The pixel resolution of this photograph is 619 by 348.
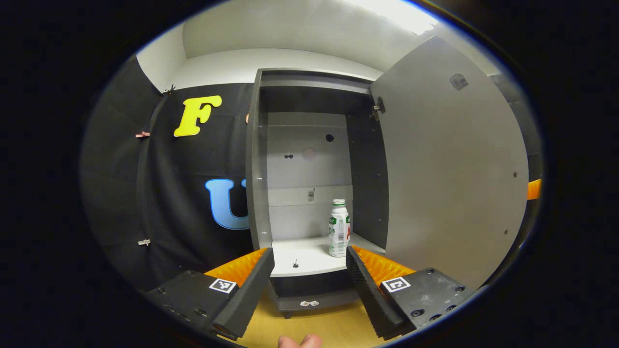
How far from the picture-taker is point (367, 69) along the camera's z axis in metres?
1.109

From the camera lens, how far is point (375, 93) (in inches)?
15.40

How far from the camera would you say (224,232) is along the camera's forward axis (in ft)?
2.171

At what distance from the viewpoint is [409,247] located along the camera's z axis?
0.283 meters

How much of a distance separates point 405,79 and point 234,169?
804 mm

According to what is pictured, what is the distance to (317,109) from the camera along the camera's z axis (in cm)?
60.7

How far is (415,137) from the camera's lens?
0.279m

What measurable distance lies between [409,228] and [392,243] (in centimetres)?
8.8

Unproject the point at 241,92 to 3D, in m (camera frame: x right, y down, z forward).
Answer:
(-0.421, -0.606, 0.787)

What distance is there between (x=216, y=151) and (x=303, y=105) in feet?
1.679

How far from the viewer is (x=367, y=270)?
8.7cm

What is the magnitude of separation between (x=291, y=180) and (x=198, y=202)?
511 mm

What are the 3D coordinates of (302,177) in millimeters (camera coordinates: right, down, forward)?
(-18, 6, 623)

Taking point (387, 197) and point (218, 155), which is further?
point (218, 155)

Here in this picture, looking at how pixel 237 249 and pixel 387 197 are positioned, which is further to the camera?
pixel 237 249

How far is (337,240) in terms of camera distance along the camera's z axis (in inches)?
15.93

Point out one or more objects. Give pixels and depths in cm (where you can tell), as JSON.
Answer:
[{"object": "grey cabinet", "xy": [258, 160]}, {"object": "white bottle", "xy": [339, 228], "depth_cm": 40.8}]

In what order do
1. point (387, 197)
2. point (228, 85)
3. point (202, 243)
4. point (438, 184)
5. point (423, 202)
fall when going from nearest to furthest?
1. point (438, 184)
2. point (423, 202)
3. point (387, 197)
4. point (202, 243)
5. point (228, 85)
